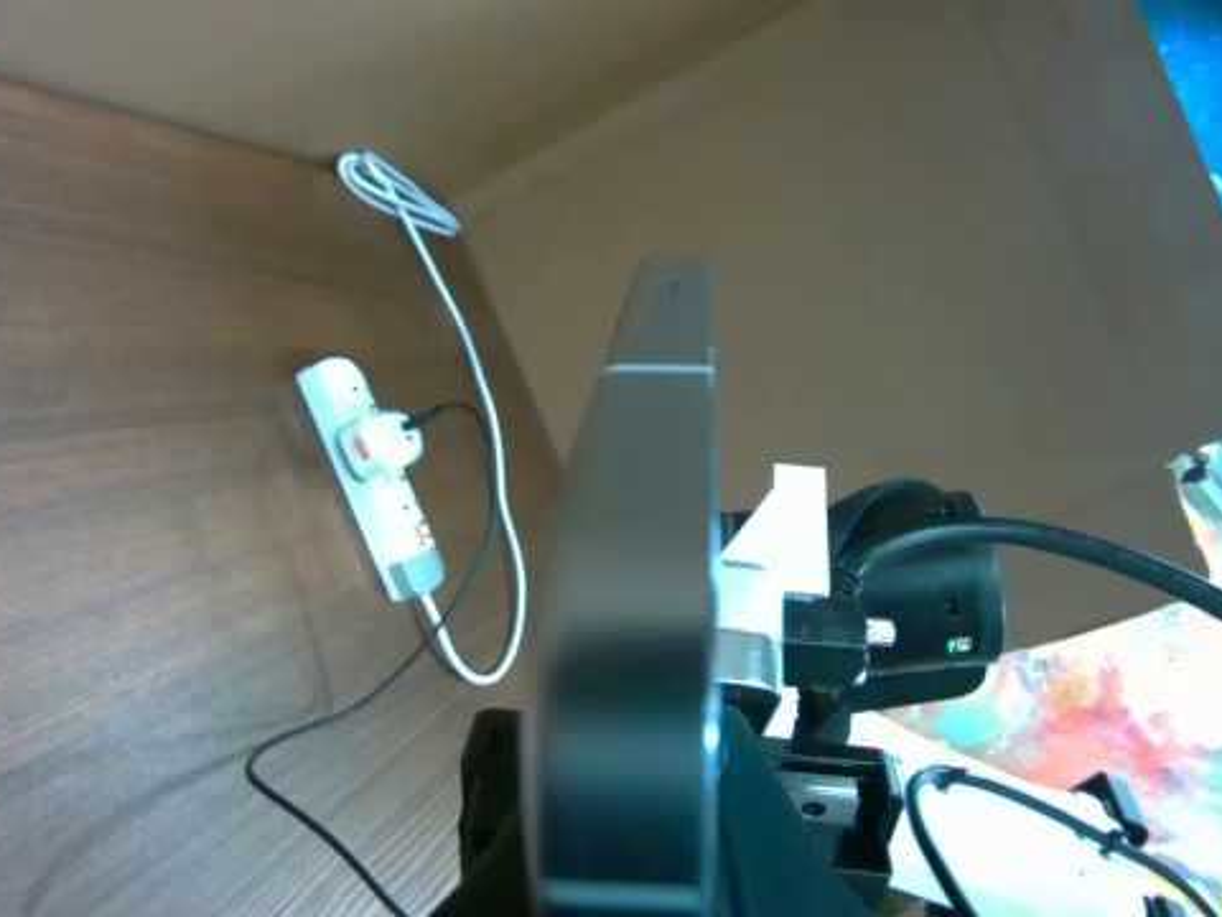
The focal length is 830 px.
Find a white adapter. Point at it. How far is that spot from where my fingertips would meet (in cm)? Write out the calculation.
Where the fingertips would meet: at (652, 752), depth ~ 9.5 cm
White adapter: at (367, 441), depth ~ 63.2 cm
Forward = object depth - fingertip depth = 63.2 - 9.5 = 53.7 cm
Right of the fingertips ~ -22.4 cm
Down from the fingertips ~ -4.8 cm
Straight-line distance = sqrt(forward**2 + right**2 + down**2) = sqrt(53.7**2 + (-22.4)**2 + (-4.8)**2) = 58.4 cm
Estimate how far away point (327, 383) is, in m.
0.654
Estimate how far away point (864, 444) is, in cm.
95.0
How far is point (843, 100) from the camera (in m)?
0.908
